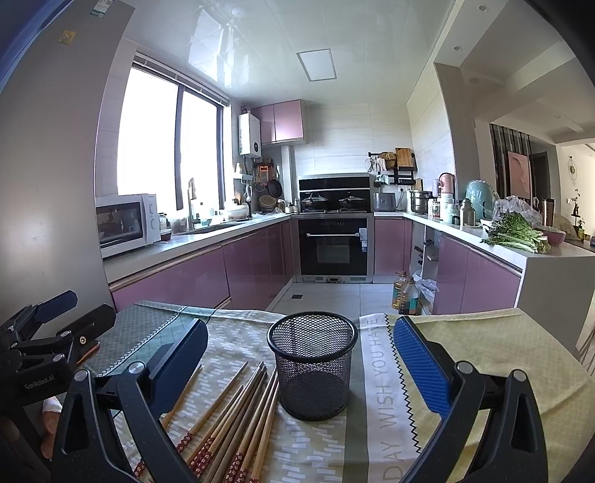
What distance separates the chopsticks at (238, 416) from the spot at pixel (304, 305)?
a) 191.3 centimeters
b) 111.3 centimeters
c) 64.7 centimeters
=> a
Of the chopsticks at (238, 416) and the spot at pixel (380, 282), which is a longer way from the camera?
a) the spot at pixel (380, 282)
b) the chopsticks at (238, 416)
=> a
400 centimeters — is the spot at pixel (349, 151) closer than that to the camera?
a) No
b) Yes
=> b
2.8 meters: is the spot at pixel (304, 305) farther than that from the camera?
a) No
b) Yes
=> a
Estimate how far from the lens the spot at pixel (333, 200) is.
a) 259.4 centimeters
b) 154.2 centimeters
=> a
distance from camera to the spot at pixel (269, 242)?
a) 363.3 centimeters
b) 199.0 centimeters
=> b
